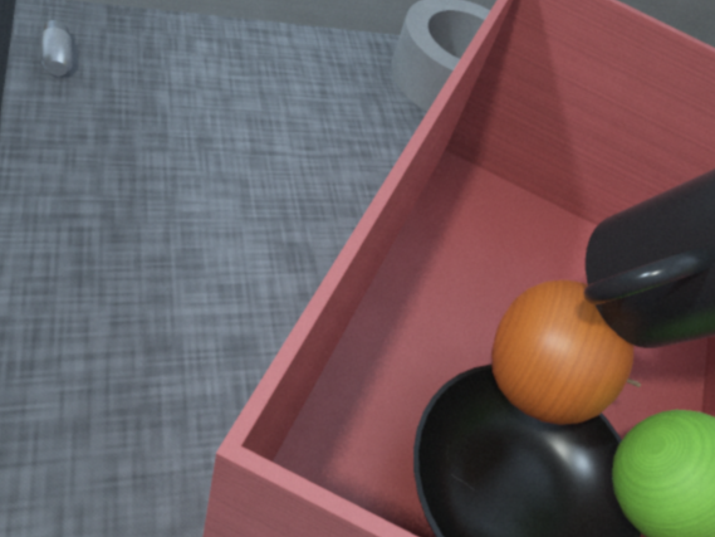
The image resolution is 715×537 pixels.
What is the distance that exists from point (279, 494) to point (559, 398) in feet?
0.602

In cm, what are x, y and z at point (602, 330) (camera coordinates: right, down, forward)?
(12.4, 3.1, 32.6)

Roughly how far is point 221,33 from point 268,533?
0.469m

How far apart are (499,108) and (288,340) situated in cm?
34.9

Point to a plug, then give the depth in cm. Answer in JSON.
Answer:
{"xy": [57, 48], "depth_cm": 49.2}

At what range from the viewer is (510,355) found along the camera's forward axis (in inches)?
13.39

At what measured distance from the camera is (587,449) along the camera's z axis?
0.392 meters

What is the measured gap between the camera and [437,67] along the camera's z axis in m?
0.551

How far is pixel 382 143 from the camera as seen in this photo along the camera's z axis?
0.545m

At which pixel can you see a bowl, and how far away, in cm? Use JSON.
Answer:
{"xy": [522, 492], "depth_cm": 38.1}

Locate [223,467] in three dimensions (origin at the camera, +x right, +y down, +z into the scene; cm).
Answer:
(-4.0, 5.9, 19.7)

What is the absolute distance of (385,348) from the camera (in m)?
0.424

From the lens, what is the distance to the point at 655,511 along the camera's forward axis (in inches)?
12.22

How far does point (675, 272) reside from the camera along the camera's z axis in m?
0.258

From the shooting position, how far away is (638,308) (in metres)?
0.307
